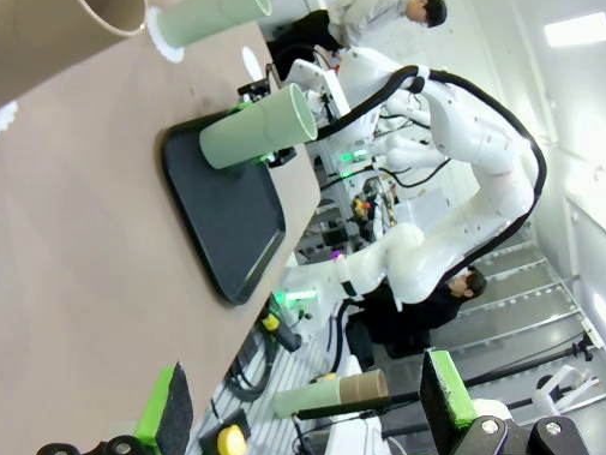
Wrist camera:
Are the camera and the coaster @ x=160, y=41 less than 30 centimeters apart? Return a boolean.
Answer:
False
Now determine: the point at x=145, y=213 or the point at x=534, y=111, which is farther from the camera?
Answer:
The point at x=534, y=111.
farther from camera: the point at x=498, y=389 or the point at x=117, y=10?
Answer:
The point at x=498, y=389.
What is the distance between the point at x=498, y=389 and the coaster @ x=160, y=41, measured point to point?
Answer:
373.9 centimeters.
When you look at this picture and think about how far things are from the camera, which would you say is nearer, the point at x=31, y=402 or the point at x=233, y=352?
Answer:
The point at x=31, y=402.
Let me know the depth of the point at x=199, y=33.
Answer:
59.4 centimeters.
